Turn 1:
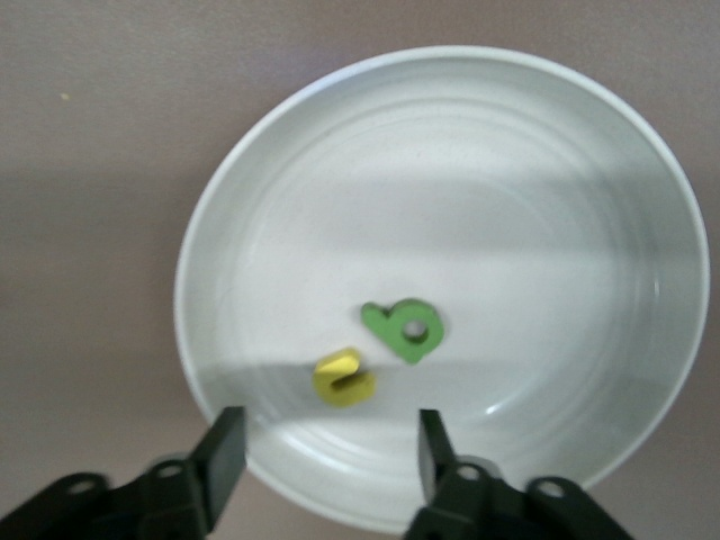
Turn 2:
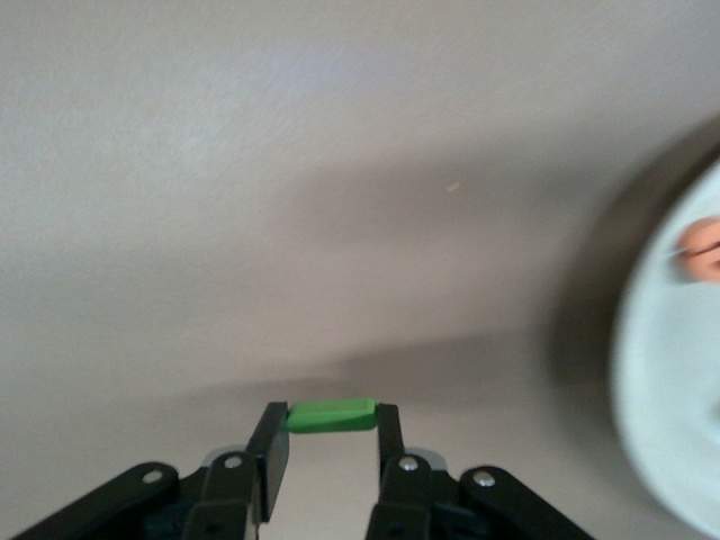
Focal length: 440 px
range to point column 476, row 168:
16.9 centimeters
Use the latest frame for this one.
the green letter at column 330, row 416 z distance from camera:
14.9 centimeters
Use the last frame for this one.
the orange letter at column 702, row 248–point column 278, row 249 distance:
16.5 centimeters
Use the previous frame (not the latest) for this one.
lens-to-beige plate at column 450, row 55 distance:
13.3 centimeters
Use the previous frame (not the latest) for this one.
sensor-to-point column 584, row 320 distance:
18.3 centimeters
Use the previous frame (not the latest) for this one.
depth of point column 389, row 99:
14.8 centimeters
